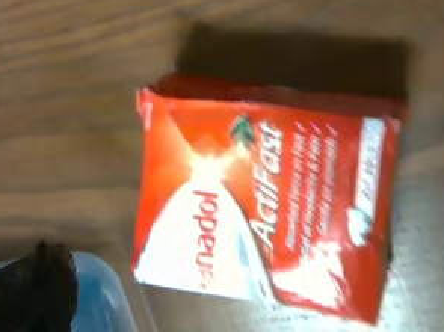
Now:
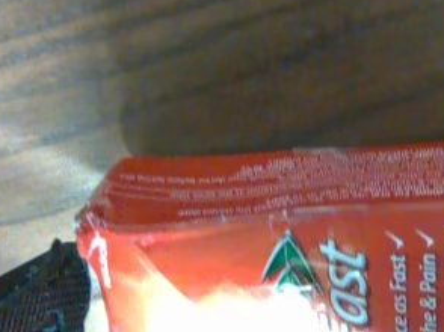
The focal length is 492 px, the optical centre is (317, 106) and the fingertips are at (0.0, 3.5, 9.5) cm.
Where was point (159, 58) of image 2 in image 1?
[216, 25]
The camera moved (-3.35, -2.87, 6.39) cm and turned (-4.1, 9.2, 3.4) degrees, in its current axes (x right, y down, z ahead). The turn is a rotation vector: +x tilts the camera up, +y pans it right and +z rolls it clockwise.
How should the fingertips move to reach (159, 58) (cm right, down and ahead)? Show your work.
Same point in image 1: (216, 25)
Lens distortion: small
With the camera's turn undone = (216, 25) rotated by (4.1, -9.2, -3.4) degrees = (122, -8)
Parallax in y = -8 − 58 = -66 px
Pixels from centre = -8 − 106 = -114 px
Depth = (focal length × move down − pixels from centre × move ahead) / parallax = (492 × (-2.87) − (-114) × 6.39) / (-66) = (-1412.04 − (-728.46)) / (-66) = -683.58 / (-66) = 10.4 cm
Right of the camera = (x − centre x) × depth / focal length = (159 − 317) × 10.4 / 492 = -3.3 cm
Down from the camera = (y − centre y) × depth / focal length = (58 − 106) × 10.4 / 492 = -1.0 cm
From the fingertips = (right, down, depth) − fingertips = (-3.3, -1.0, 10.4) − (0.0, 3.5, 9.5) = (-3.3, -4.5, 0.9) cm
Is that point where the fingertips would close? no
